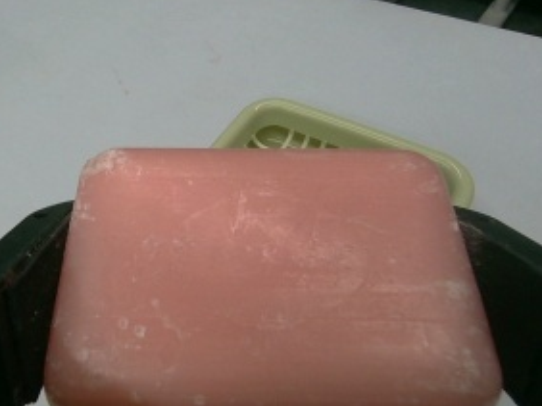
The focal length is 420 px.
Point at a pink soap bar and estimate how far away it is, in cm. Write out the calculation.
Position in the image: (270, 301)
Endpoints: (60, 287), (475, 287)
Span in pixels = 475 - 60 = 415 px
Physical span ≈ 7.2 cm
Distance = focal length * physical span / span in pixels = 420 * 7.2 / 415 = 7.3 cm
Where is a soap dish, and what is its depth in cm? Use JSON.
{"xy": [279, 124], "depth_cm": 23.6}
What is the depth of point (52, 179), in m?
0.265
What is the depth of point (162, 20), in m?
0.354
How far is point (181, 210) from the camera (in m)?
0.077
